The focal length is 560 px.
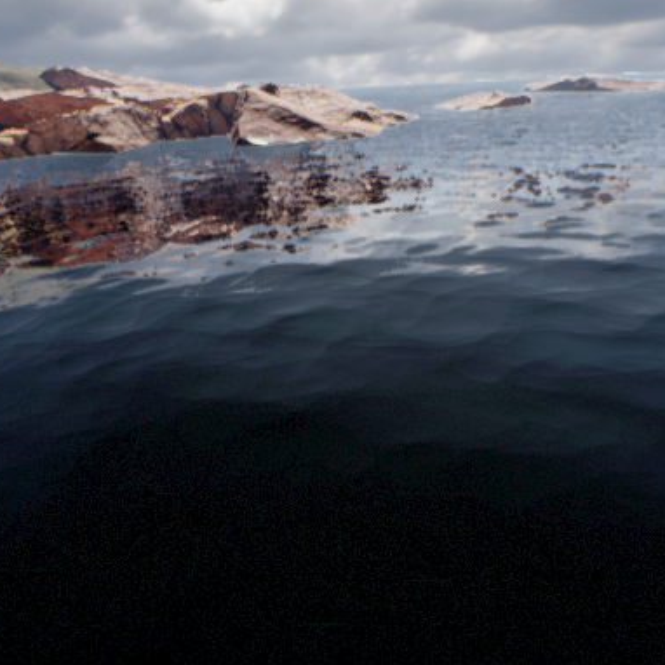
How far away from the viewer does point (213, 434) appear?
863 inches

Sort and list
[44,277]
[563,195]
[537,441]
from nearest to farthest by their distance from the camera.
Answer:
[537,441]
[44,277]
[563,195]

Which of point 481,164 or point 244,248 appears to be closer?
point 244,248

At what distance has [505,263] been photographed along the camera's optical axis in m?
41.4

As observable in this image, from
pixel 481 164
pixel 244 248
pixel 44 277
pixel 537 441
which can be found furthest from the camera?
pixel 481 164

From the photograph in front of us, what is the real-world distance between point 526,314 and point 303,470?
61.2 feet

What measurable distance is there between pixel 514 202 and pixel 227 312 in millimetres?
37087

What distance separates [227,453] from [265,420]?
8.43ft

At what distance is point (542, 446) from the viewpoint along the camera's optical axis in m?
21.1

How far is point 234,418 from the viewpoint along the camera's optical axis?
75.2 feet

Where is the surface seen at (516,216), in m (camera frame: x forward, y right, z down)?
(54.14, 16.59, -10.40)

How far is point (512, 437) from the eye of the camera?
2166 centimetres

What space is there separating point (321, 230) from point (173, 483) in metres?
36.0

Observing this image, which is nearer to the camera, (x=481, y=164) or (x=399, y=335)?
(x=399, y=335)

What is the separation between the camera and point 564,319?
3210 centimetres

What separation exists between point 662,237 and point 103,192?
63750 mm

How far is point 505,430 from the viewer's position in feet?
72.5

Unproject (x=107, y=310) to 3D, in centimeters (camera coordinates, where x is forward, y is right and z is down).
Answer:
(3476, -1445, -139)

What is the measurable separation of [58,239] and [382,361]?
38.8 meters

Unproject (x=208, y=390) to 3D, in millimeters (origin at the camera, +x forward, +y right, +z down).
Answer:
(25121, -5763, 2691)

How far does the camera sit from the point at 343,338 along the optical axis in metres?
30.2

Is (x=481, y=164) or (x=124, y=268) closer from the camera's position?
(x=124, y=268)

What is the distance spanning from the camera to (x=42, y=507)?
1781 cm
